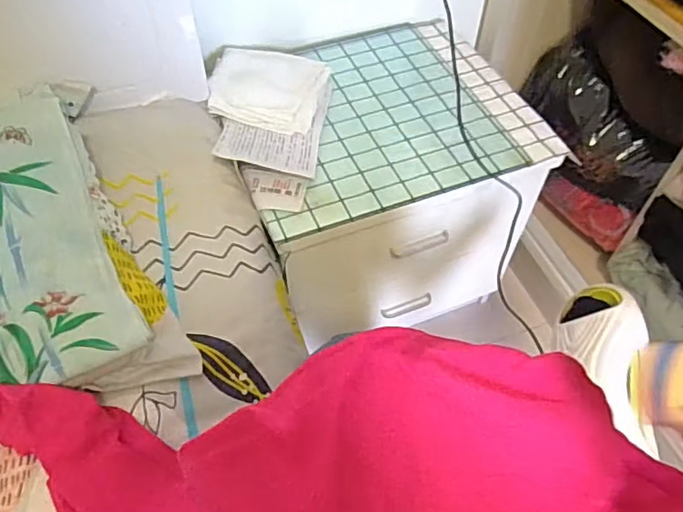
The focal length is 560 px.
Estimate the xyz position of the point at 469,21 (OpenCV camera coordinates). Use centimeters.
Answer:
(25.1, -46.4, 111.6)

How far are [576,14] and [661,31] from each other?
0.235 meters

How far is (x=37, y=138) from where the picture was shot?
698mm

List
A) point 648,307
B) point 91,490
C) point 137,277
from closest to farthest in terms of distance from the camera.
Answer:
point 91,490 → point 137,277 → point 648,307

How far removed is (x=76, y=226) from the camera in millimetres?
628

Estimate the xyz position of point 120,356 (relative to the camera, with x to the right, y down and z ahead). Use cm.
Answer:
(-23.7, 10.7, 59.1)

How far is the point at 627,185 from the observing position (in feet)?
3.626

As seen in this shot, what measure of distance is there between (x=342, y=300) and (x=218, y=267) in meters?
0.326

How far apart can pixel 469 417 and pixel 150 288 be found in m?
0.430

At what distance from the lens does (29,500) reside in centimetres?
53.5

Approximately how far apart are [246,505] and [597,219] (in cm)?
104.5

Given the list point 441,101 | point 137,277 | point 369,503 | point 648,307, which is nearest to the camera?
point 369,503

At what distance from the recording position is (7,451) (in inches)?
22.52

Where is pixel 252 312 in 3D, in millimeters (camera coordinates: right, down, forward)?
(-110, 69, 677)

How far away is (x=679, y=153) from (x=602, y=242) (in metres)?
0.269

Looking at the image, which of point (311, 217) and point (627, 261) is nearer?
point (311, 217)

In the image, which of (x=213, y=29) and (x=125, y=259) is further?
(x=213, y=29)

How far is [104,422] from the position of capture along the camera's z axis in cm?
56.2

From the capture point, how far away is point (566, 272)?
1224 mm

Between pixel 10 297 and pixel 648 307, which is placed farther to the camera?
pixel 648 307

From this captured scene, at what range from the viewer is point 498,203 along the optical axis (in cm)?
93.4

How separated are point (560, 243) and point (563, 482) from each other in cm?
88.0

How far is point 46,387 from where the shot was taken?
55.4cm
